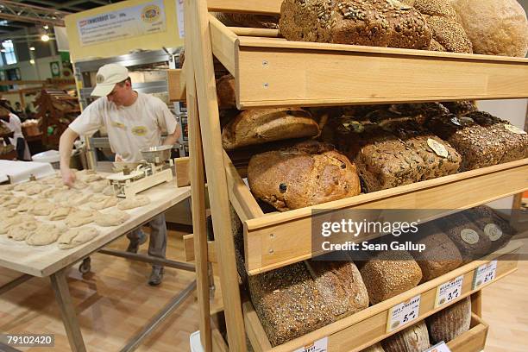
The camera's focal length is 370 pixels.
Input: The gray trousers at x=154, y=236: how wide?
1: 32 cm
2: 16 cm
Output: 1
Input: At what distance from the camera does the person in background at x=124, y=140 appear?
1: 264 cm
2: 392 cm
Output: 1
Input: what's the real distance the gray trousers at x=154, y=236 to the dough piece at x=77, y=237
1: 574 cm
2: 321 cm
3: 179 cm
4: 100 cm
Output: 4
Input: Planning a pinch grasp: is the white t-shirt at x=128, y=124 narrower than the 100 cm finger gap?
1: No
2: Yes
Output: 2
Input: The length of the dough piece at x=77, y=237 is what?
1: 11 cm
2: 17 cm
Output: 2
